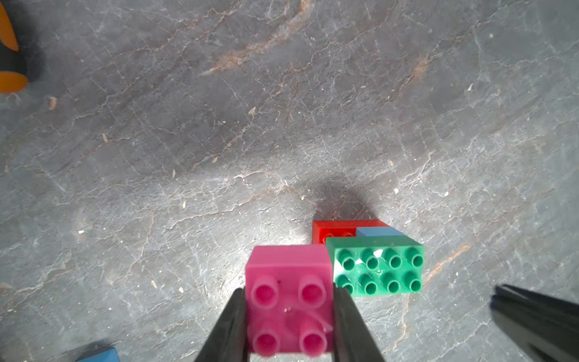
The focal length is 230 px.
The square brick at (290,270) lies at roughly 8.3 cm from the camera.
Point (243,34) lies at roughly 17.6 cm from the camera.
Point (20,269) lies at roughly 17.2 cm from the camera.
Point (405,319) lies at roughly 23.0 cm from the camera.
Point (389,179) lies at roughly 21.0 cm from the camera.
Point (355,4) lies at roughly 18.7 cm from the camera.
